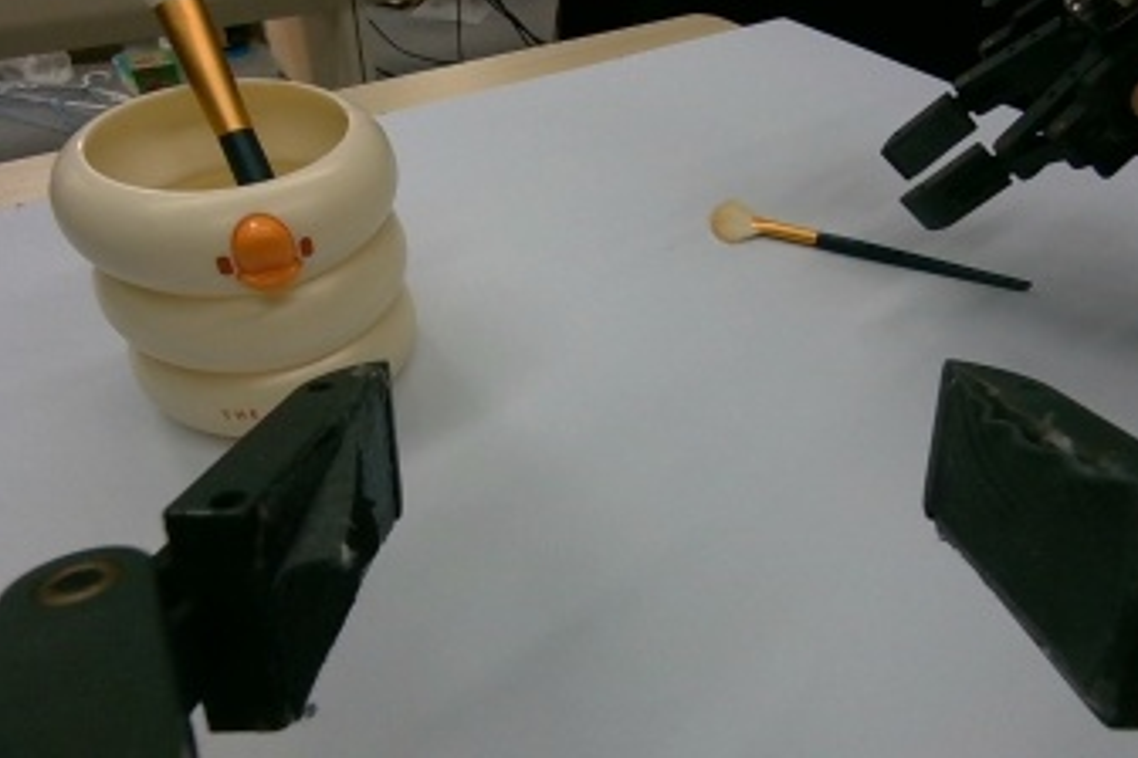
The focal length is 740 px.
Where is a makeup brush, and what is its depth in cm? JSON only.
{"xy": [740, 225], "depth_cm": 39.2}
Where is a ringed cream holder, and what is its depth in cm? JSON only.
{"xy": [248, 275], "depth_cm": 20.9}
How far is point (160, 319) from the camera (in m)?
0.222
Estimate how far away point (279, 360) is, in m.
0.236
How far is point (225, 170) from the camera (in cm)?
27.6
